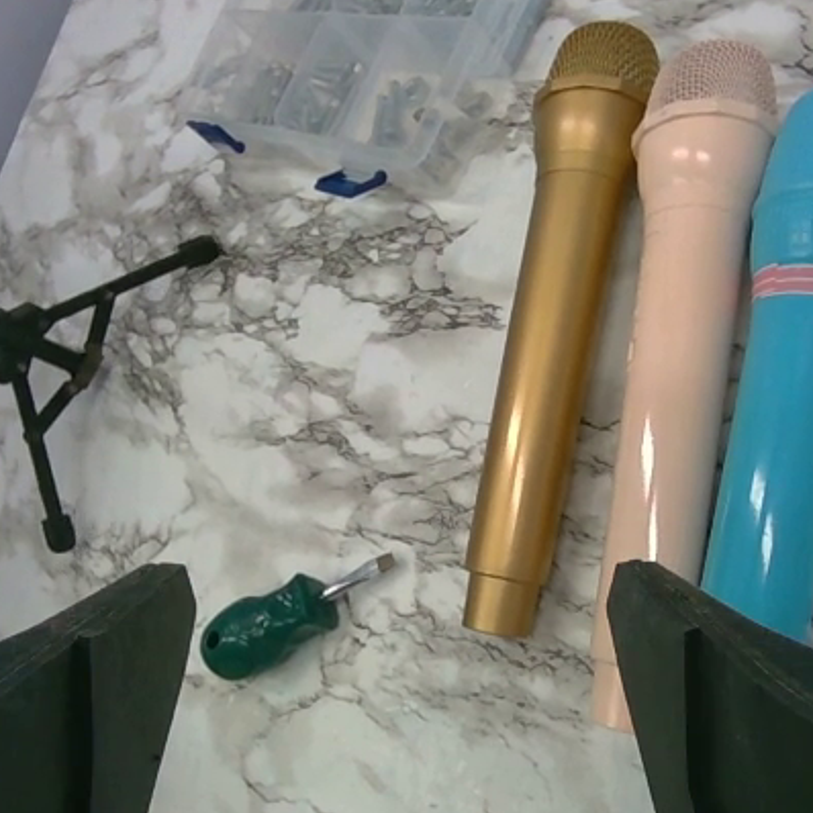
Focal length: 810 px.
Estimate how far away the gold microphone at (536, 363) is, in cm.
30.0
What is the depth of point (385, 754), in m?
0.322
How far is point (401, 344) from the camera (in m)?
0.372
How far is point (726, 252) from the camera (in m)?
0.260
